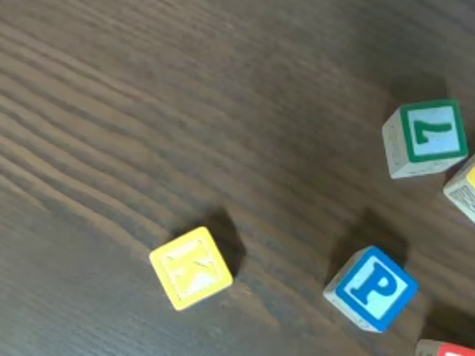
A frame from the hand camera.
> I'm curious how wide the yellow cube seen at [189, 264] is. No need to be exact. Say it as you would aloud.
Twenty-nine millimetres
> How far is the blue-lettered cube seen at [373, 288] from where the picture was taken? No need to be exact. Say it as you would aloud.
Two hundred fifty-one millimetres
